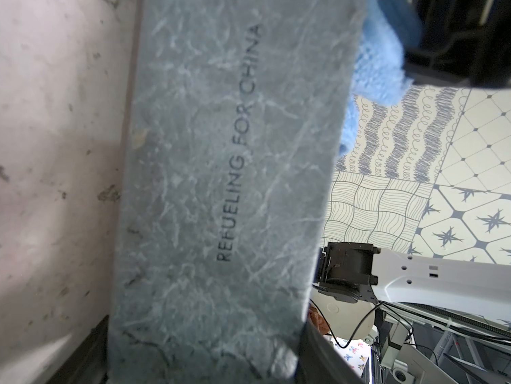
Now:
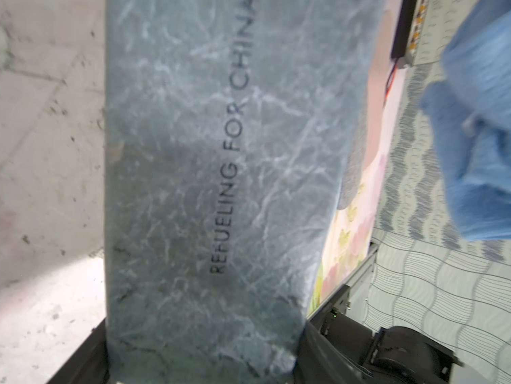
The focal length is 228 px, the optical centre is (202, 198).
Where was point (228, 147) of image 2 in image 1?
moved
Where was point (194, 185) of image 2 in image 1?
moved
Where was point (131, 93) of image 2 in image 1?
moved
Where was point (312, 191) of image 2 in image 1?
moved
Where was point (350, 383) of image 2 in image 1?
on the gripper
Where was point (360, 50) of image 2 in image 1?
moved
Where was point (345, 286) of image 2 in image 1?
hidden
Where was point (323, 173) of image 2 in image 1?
moved
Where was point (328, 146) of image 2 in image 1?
moved
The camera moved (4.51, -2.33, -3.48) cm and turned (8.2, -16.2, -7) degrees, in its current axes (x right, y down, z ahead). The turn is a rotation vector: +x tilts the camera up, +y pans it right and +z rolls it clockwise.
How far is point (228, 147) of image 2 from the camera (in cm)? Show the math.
In image 1: it moved, so can't triangulate
Depth by eye ≈ 6.1 cm
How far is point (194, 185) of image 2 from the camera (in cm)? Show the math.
In image 1: it moved, so can't triangulate
Depth by eye ≈ 6.4 cm
